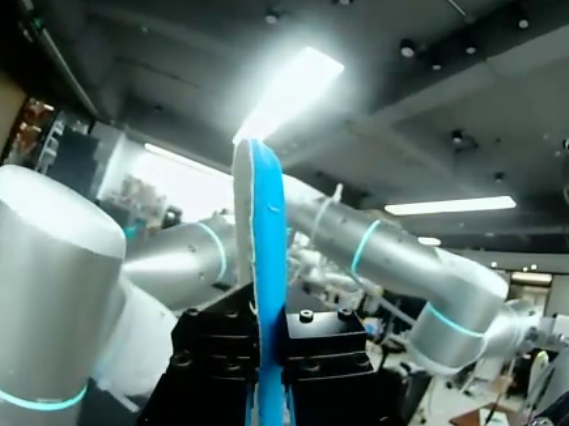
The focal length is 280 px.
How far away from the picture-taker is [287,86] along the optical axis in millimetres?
1718

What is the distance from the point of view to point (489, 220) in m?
3.77

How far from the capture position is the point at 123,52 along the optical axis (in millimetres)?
2538

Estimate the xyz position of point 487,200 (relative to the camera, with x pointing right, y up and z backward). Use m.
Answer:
(2.700, 0.095, -2.958)

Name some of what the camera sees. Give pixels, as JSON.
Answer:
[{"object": "insole", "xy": [263, 259]}]

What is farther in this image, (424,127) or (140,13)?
(424,127)

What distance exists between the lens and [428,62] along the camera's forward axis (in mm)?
1713

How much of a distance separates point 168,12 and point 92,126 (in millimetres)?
2929

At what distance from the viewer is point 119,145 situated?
3976mm

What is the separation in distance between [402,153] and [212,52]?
240.2cm

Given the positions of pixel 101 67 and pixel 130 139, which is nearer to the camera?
pixel 101 67

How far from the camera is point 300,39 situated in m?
1.98

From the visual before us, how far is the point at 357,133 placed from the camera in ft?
9.05

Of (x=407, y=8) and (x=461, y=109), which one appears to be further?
(x=461, y=109)

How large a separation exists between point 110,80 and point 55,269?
4.26 meters

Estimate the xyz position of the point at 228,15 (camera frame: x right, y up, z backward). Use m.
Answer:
(-0.459, 1.666, -1.865)

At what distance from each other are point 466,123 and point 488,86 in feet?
1.91

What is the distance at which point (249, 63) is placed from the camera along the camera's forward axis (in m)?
2.40
